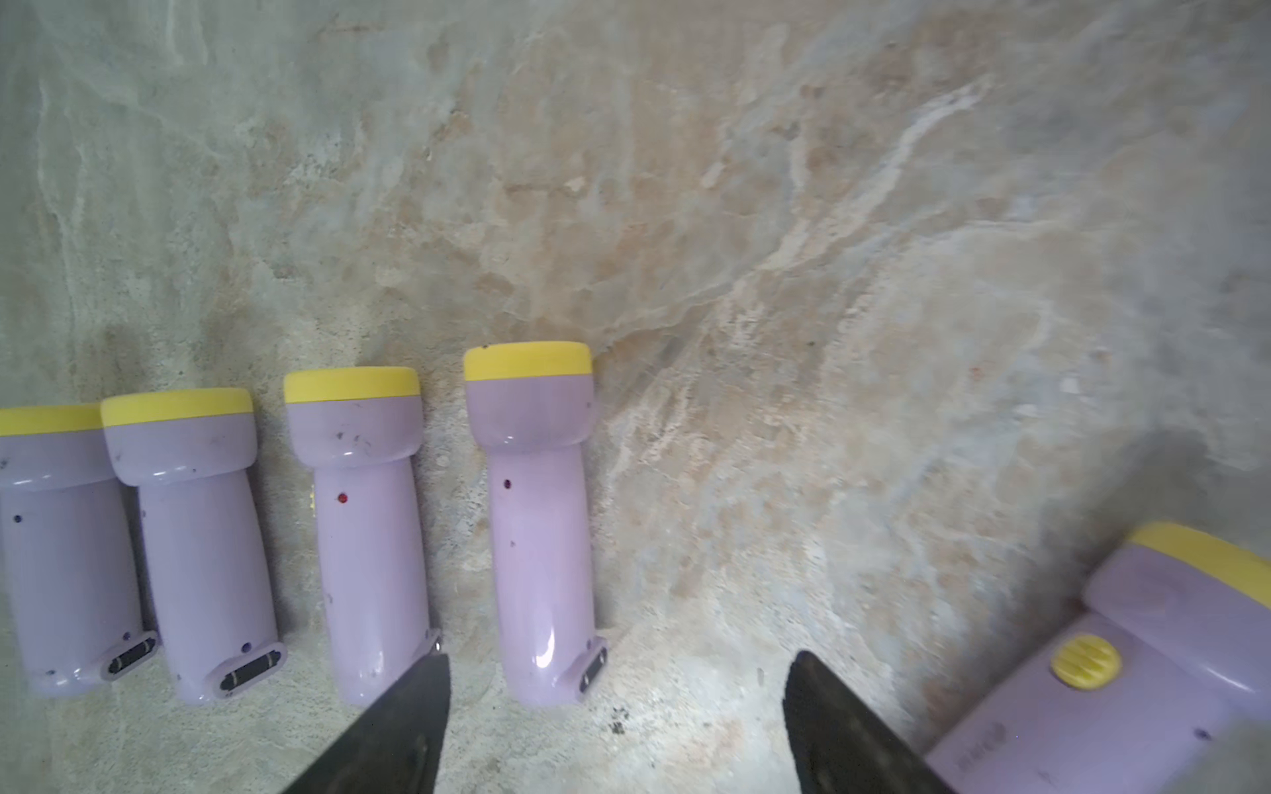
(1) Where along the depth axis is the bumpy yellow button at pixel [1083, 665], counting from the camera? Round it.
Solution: Around 14 cm
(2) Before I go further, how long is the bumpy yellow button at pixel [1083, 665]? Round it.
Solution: Around 2 cm
